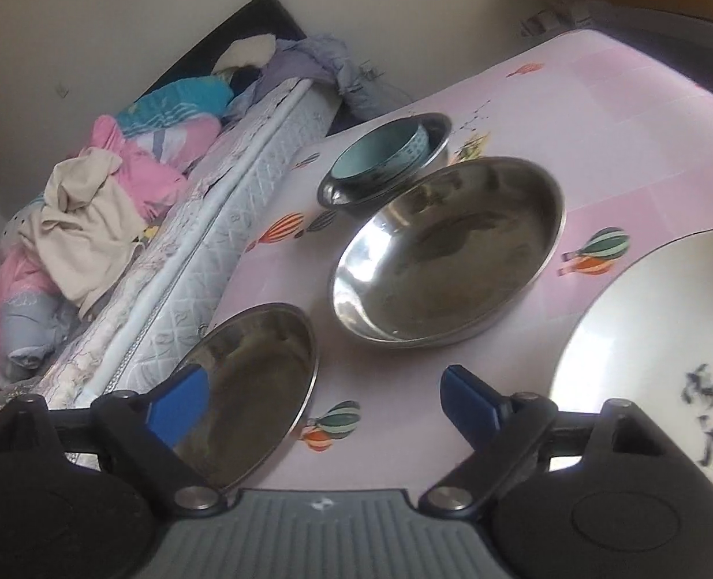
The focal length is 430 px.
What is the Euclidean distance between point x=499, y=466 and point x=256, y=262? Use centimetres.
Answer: Somewhere around 51.7 cm.
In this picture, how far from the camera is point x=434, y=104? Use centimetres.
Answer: It's 62.7 cm away.
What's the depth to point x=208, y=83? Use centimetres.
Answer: Depth: 159.5 cm.
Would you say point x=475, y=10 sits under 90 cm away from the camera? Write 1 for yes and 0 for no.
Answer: 0
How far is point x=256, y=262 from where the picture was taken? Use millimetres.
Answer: 557 mm from the camera.
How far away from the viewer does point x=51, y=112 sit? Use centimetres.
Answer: Looks like 214.3 cm.
